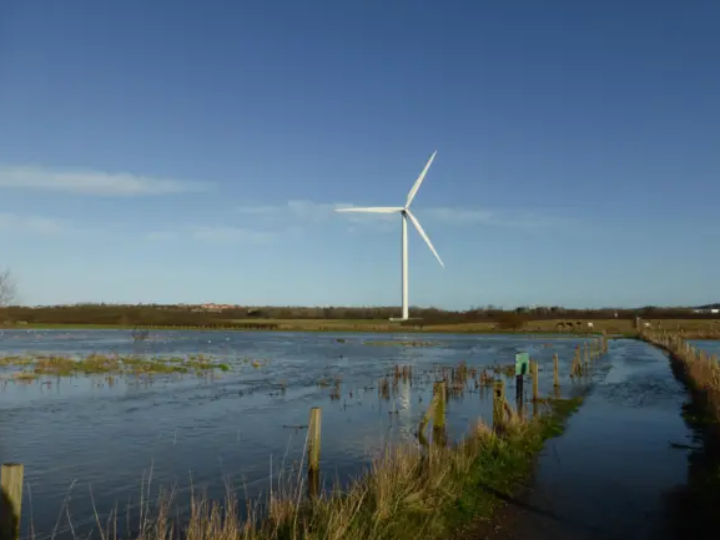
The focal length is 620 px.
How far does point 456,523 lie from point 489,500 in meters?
1.56

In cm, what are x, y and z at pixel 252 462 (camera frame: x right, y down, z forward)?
(-300, 537, 1744)

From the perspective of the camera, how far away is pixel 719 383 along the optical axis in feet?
66.8

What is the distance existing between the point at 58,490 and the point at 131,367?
30916 millimetres

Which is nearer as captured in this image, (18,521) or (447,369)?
(18,521)

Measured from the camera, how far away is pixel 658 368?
4490 centimetres

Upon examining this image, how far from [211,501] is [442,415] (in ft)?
26.2

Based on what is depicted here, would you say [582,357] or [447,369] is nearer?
[447,369]

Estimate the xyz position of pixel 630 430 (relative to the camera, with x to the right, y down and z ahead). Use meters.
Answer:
(8.81, 5.25, 20.26)

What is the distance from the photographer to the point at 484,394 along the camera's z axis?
30707mm

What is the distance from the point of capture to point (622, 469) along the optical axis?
578 inches

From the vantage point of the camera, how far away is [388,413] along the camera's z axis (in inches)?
1010

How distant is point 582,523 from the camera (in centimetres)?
1055

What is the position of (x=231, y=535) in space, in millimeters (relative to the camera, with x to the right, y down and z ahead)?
(-1636, 3387, 7951)

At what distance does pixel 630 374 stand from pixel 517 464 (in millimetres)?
30158

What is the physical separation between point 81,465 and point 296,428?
7619 millimetres

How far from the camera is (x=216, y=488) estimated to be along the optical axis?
1467 centimetres

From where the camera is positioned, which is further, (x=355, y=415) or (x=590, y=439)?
(x=355, y=415)

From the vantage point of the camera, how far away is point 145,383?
35.5 metres

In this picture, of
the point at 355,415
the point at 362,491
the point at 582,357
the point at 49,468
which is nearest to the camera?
the point at 362,491

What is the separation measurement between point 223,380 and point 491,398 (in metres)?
16.9

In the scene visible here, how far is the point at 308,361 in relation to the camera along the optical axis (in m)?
54.2

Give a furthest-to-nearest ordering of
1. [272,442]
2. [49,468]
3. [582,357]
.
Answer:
[582,357]
[272,442]
[49,468]
